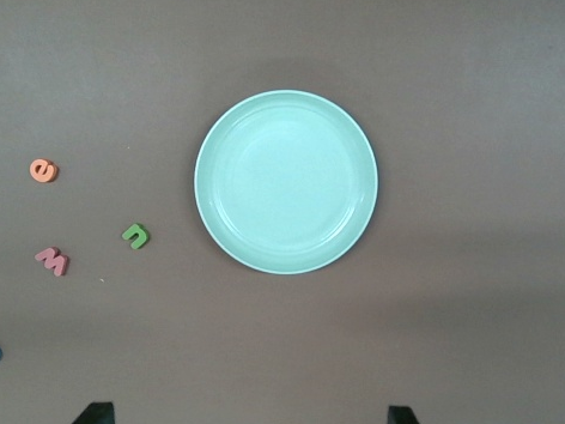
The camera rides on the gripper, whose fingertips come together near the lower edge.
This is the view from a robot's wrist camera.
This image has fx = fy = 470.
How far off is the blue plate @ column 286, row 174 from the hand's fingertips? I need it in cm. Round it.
38
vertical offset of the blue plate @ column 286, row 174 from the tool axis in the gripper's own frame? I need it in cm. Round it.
10 up
